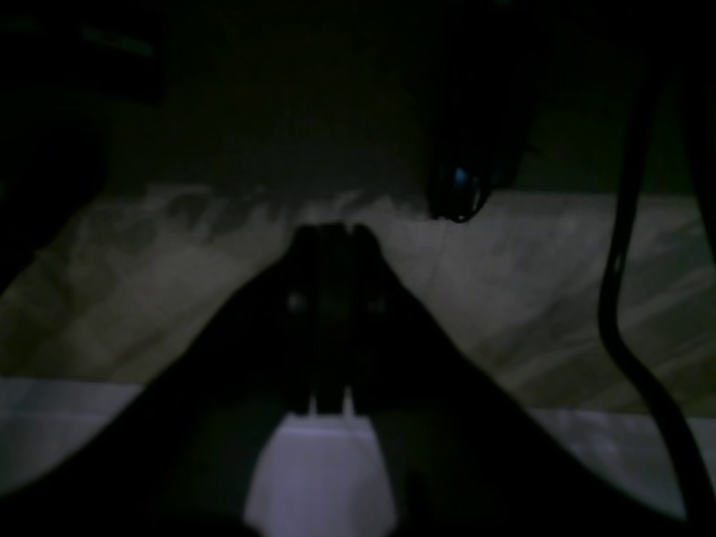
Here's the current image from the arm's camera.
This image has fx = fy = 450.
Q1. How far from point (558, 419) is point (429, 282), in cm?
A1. 51.4

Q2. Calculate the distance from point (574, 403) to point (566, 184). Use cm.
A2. 56.8

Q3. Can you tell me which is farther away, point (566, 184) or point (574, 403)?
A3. point (574, 403)

